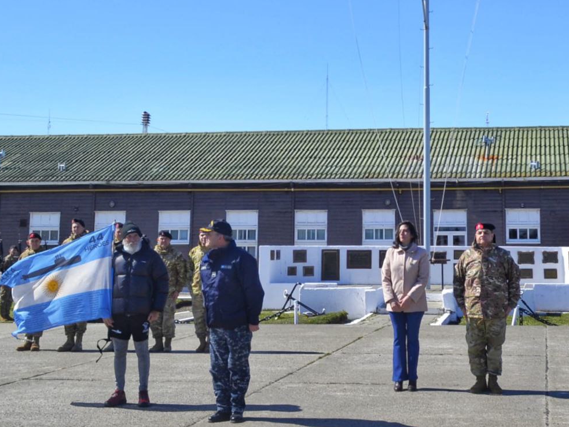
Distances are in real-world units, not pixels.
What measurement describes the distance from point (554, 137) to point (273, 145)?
13322mm

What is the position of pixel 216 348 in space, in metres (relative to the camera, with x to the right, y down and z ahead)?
(-0.62, 1.24, 7.56)

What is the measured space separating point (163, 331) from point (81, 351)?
4.77 ft

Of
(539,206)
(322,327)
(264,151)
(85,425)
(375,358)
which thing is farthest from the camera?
(264,151)

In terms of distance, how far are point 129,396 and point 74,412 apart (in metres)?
1.01

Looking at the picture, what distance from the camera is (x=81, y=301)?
976 cm

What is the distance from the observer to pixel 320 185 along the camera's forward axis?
1411 inches

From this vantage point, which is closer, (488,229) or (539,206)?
(488,229)

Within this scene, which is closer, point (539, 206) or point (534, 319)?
point (534, 319)

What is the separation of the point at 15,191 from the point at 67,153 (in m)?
4.44

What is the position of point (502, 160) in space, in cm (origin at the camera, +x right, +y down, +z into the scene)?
(957, -234, 3613)

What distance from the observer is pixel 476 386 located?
8707 millimetres

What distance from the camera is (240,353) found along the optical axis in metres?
7.49

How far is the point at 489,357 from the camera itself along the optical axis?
8.64 m

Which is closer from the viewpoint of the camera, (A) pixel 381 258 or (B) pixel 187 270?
(B) pixel 187 270

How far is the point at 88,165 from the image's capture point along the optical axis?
39900 mm

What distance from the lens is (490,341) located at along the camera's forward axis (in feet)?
28.5

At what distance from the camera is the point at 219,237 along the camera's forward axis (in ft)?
25.2

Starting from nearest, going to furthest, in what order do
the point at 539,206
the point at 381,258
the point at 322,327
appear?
1. the point at 322,327
2. the point at 381,258
3. the point at 539,206

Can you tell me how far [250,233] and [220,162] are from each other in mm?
4405

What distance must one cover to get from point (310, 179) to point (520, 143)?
10.1m

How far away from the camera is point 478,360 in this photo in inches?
343

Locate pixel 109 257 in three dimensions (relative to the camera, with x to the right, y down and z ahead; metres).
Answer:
(-2.00, 0.50, 9.40)
